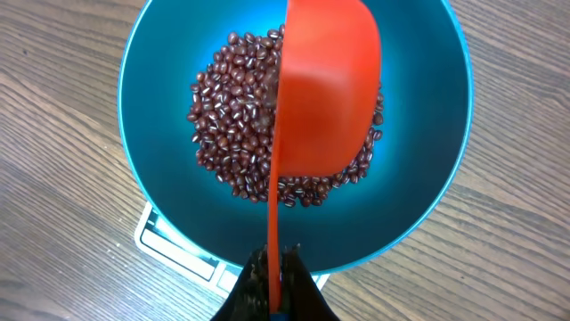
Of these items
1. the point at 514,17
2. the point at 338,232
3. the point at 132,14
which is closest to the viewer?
the point at 338,232

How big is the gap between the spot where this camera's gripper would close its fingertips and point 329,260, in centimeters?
5.3

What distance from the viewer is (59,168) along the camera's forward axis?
0.840 ft

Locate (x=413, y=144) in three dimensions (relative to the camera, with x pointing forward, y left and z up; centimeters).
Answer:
(16.3, -7.4, 0.9)

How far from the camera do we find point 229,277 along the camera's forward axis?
0.750 ft

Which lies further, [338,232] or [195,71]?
[195,71]

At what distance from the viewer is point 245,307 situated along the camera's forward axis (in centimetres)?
5.9

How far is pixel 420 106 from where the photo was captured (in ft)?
0.522

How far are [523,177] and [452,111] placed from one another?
144mm

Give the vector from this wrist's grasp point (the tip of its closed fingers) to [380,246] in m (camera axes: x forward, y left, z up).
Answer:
(0.038, -0.046, -0.005)

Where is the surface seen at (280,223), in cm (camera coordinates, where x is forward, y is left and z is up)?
(18.3, 0.2, -4.0)

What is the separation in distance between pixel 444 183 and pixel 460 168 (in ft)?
0.393

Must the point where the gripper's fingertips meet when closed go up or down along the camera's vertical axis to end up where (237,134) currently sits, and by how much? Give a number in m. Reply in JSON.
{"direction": "up", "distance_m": 0.051}

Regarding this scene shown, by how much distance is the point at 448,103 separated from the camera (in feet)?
0.451

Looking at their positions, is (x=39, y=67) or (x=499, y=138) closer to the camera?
(x=499, y=138)

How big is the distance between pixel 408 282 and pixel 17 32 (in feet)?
1.311

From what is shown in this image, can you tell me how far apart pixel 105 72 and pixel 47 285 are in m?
0.200

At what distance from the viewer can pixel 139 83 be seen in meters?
0.149

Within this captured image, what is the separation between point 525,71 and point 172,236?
304mm

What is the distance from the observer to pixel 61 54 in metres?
0.252

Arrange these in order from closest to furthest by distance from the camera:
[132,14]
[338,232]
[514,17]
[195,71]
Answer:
[338,232]
[195,71]
[514,17]
[132,14]

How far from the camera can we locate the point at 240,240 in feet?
0.515

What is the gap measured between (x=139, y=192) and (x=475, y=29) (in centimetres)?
30.4

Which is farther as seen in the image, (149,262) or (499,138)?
(149,262)

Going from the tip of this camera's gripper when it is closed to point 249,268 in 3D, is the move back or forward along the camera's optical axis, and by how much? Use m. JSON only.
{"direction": "back", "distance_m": 0.019}

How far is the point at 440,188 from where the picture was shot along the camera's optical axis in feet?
0.424

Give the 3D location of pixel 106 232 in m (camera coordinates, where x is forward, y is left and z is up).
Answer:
(0.254, 0.156, -0.065)
